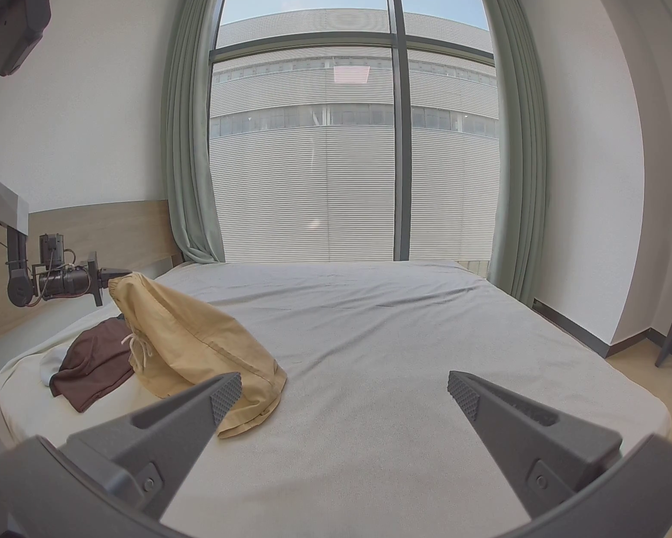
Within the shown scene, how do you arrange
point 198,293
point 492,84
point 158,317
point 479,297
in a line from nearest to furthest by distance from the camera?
point 158,317, point 479,297, point 198,293, point 492,84

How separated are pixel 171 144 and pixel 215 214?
0.591 m

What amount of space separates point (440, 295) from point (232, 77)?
2019 mm

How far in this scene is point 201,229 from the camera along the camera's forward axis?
4.641 feet

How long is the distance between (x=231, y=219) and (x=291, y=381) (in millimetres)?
1402

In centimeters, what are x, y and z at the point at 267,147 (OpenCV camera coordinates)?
(-49.2, -85.3, 141.6)

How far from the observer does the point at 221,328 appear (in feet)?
1.551

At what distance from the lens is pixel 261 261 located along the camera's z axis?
1629mm

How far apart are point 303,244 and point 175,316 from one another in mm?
1216

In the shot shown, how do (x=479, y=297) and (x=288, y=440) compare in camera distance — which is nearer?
(x=288, y=440)

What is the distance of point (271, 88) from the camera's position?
1.295 m

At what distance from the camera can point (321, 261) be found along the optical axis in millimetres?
1633

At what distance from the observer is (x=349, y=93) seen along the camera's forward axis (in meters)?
1.313

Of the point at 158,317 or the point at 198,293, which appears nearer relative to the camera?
the point at 158,317

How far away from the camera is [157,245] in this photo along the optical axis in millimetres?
1226

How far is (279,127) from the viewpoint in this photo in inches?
54.26

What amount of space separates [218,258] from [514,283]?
2.219 meters

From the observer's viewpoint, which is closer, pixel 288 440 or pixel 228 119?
pixel 288 440

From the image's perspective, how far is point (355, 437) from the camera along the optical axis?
33.7 cm

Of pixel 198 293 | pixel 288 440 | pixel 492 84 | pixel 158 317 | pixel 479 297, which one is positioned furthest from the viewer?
pixel 492 84

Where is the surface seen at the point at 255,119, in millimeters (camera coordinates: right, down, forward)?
(-585, -1066, 1355)

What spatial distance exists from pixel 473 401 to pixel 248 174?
171.0cm

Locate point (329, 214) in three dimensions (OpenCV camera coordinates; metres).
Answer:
(-0.044, -0.383, 1.548)
